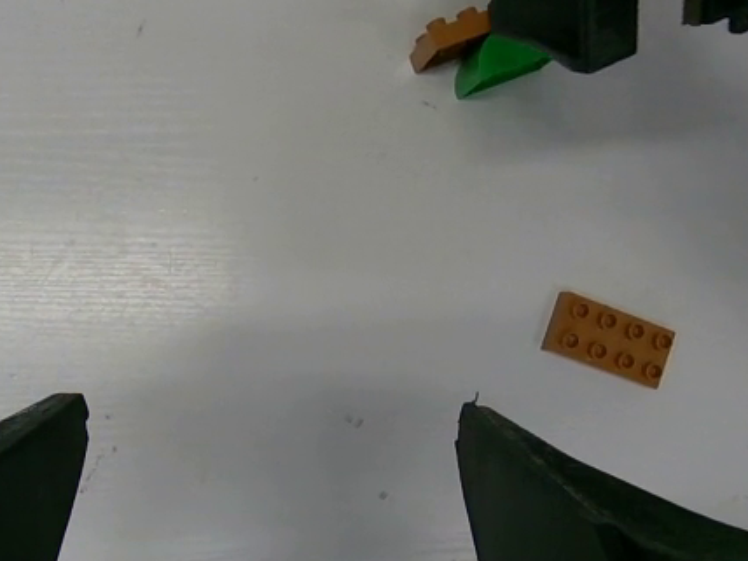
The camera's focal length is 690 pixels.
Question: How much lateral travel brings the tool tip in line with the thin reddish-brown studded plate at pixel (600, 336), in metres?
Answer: 0.160 metres right

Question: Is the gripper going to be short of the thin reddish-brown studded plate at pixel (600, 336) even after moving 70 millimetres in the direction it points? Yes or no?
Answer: yes

